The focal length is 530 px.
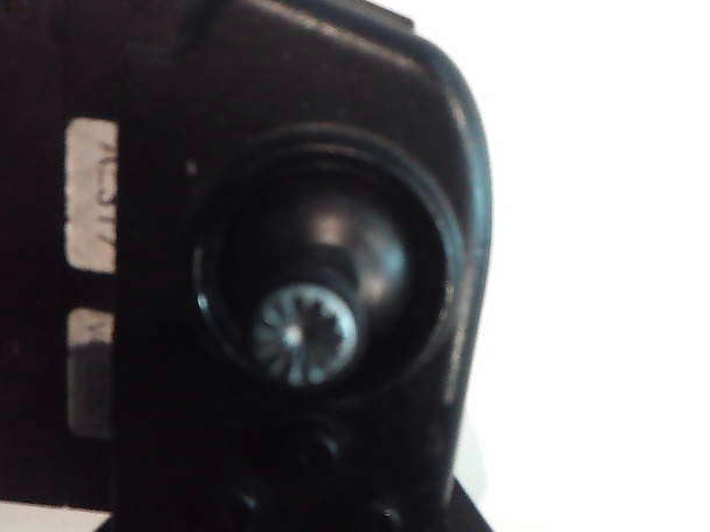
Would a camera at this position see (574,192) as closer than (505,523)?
Yes

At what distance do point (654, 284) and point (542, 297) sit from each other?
2.2 cm

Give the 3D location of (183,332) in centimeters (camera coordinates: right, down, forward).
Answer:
(-2.1, 0.8, 6.4)

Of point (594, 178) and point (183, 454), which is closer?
point (183, 454)

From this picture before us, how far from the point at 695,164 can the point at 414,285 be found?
0.07 meters

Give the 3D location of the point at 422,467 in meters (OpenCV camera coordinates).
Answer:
(0.009, 0.026, 0.070)

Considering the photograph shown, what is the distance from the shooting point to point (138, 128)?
60mm

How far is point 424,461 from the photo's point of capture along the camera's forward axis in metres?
0.07

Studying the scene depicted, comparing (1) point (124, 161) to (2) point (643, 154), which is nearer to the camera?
(1) point (124, 161)

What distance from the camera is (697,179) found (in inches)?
3.86

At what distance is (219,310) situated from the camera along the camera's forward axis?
0.206 ft

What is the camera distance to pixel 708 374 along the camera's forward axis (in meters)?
0.11

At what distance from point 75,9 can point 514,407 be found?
105 mm

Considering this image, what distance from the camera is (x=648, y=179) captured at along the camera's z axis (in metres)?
0.10

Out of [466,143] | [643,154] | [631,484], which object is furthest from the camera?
[631,484]

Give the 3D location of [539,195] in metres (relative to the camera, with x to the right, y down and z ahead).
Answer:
(0.035, -0.013, 0.100)

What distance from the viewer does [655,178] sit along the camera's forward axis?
9.8 centimetres

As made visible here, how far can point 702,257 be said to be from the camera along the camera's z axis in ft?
0.34

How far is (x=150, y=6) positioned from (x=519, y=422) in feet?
0.34

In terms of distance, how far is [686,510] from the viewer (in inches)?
4.86

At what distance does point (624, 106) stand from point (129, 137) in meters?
0.08

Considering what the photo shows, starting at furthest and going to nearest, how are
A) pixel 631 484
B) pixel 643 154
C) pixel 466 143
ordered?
pixel 631 484, pixel 643 154, pixel 466 143

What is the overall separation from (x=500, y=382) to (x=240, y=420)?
6.5 centimetres
